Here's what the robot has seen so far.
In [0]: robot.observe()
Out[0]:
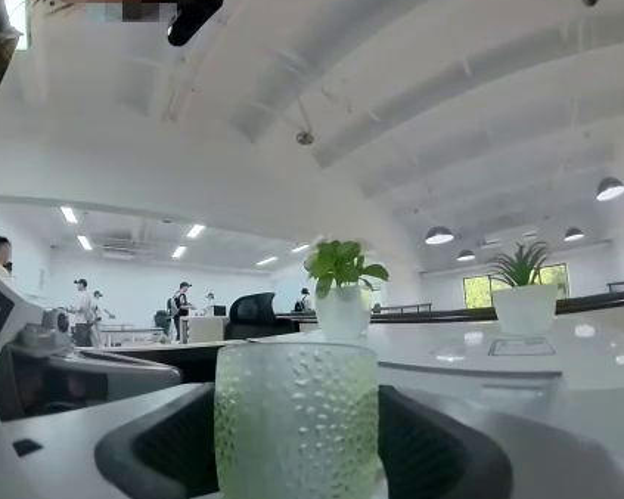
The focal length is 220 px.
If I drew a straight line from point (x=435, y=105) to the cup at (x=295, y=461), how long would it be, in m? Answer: 3.62 meters
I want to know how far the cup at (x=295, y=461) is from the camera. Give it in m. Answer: 0.05 meters
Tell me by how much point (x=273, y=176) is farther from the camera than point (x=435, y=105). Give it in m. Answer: 0.85 meters
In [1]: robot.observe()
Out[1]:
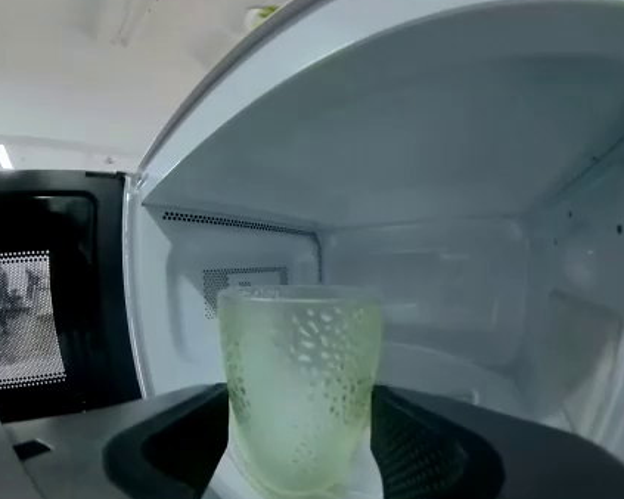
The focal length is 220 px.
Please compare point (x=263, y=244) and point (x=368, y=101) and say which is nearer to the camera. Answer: point (x=368, y=101)
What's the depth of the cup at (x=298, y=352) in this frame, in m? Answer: 0.06 meters
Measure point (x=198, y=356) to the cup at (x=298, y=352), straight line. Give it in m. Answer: 0.18 meters
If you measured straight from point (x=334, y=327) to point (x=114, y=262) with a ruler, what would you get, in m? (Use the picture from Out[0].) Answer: 6.28 meters
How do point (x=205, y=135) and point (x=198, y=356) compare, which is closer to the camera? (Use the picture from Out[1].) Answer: point (x=205, y=135)
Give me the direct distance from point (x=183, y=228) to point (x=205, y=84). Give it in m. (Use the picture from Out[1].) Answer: 0.13 meters
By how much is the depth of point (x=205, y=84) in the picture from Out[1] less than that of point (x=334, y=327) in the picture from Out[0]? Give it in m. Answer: 0.19 meters
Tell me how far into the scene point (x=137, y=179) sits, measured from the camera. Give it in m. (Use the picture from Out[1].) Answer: 0.15 meters
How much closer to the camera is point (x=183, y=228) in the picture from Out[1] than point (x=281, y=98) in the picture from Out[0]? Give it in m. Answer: 2.35 meters
